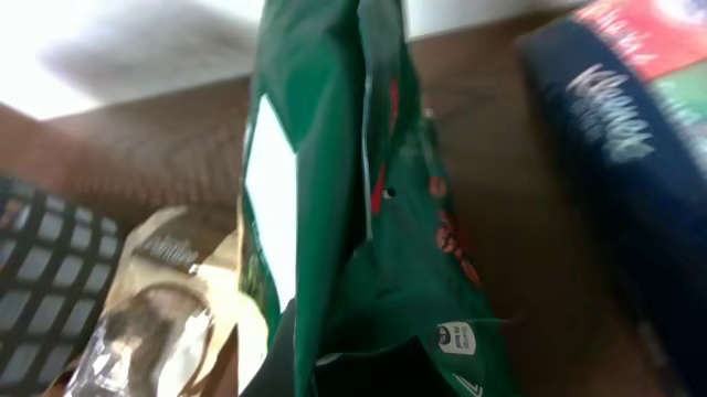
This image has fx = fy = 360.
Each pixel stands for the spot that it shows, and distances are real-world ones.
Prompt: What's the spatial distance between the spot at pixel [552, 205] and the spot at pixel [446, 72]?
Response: approx. 4.7 inches

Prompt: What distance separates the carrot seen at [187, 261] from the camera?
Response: This photo doesn't show any carrot.

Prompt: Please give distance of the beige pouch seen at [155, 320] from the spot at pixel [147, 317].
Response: approx. 0.3 inches

